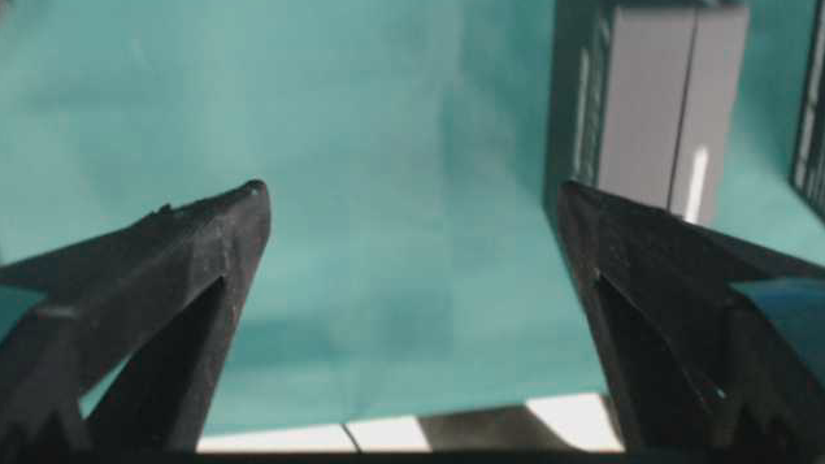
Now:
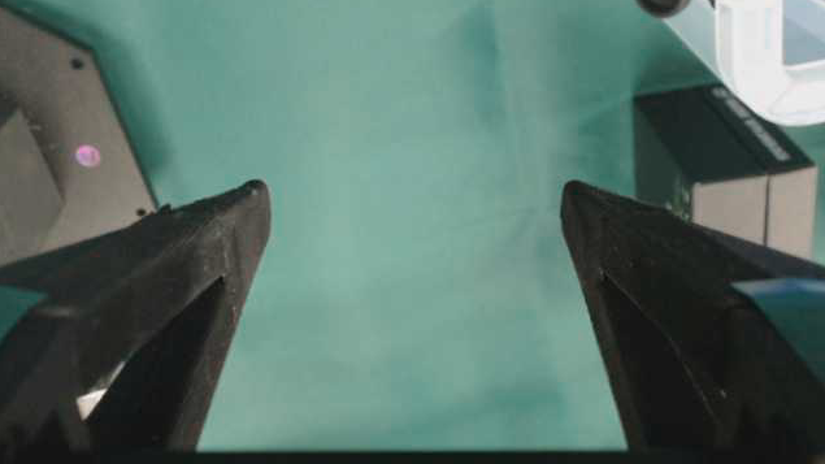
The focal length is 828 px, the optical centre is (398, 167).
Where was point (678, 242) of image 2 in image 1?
on the gripper
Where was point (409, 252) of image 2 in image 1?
[302, 104]
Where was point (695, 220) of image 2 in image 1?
[613, 60]
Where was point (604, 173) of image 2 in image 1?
[521, 33]
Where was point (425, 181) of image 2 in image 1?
[325, 20]
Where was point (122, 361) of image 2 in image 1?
on the gripper
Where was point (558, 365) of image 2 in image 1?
[453, 253]
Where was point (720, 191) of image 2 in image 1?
[643, 27]
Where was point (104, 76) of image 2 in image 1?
out of view
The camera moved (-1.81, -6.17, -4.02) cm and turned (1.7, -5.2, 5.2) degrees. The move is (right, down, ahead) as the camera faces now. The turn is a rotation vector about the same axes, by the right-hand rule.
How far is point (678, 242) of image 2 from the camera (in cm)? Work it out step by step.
Match in image 1: it moves with the camera, so can't triangulate
Estimated depth ~ 12.0 cm
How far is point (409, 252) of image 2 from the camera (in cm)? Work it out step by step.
Match in image 1: (302, 104)
Lens distortion: small
With the camera's turn undone = (302, 104) rotated by (-1.7, 5.2, -5.2) degrees = (373, 134)
Disparity in y = 134 - 252 = -118 px
Pixels from centre = 134 - 167 = -33 px
Depth = (focal length * move down - pixels from centre * move ahead) / disparity = (828 * (-6.17) - (-33) * (-4.02)) / (-118) = (-5108.76 - 132.66) / (-118) = -5241.42 / (-118) = 44.4 cm
